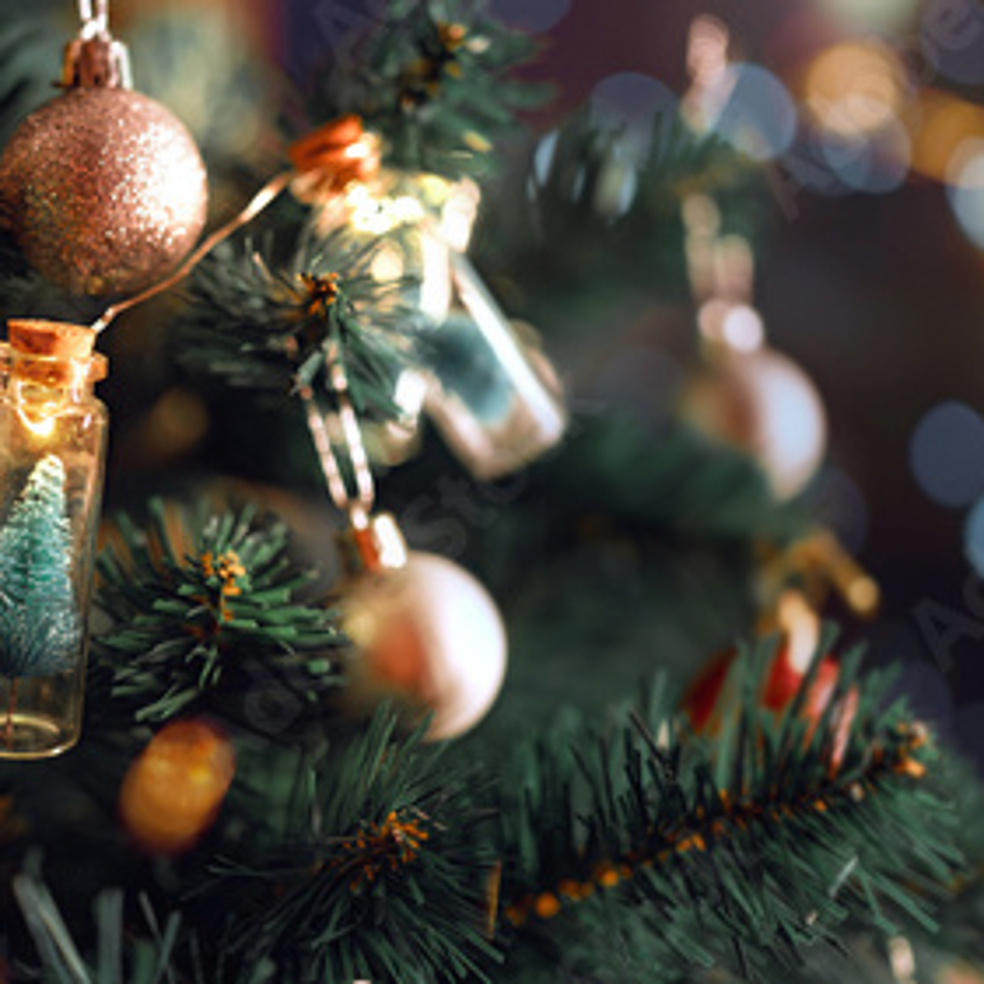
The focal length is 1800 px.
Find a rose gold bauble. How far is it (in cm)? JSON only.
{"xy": [103, 187], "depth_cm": 20.6}
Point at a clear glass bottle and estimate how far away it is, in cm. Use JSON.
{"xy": [33, 544], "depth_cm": 20.5}
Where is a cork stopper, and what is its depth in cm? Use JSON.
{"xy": [50, 351], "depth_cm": 20.2}
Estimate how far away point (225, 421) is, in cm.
27.1
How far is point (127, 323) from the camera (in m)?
0.249
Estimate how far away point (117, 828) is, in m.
0.232
